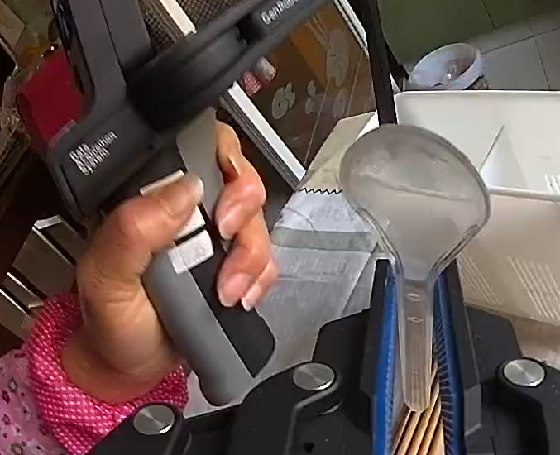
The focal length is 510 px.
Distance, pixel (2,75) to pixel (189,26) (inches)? about 126.0 in
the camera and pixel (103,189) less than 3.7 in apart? no
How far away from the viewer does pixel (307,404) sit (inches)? about 3.1 in
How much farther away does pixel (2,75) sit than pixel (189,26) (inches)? about 95.4 in
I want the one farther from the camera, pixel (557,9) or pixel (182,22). pixel (557,9)
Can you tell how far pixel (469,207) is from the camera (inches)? about 5.6 in
